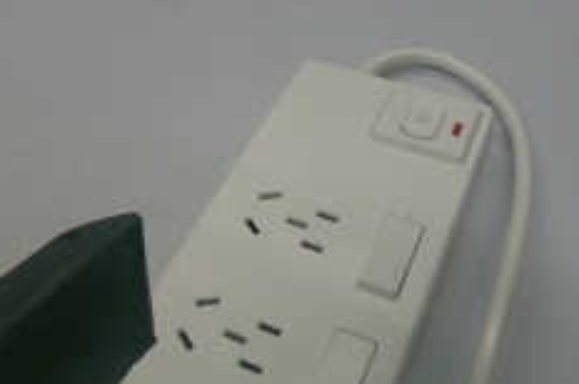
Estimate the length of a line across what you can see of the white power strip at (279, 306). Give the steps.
Real span: about 8.6 cm
Endpoints: (177, 252), (401, 372)
Apparent span = sqrt((401 - 177)^2 + (372 - 252)^2) = 254 px
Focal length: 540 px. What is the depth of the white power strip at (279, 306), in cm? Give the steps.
Distance from the camera = focal length * real span / apparent span = 540 * 8.6 / 254 = 18.3 cm
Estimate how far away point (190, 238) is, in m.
0.191
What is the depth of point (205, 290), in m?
0.180
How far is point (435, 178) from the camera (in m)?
0.200
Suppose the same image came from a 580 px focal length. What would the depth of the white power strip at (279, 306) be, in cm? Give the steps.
Distance from the camera = focal length * real span / apparent span = 580 * 8.6 / 254 = 19.6 cm
